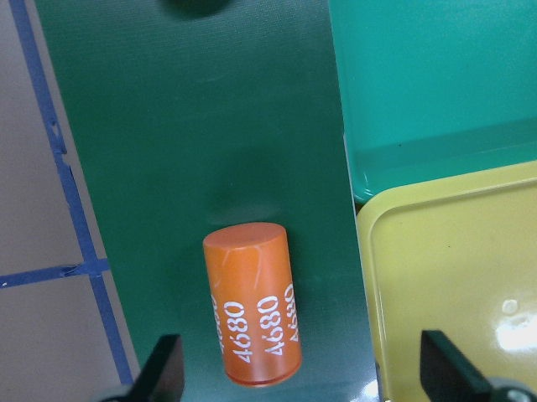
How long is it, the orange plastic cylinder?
about 3 inches
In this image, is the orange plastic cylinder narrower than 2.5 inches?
yes
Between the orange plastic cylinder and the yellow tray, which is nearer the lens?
the orange plastic cylinder
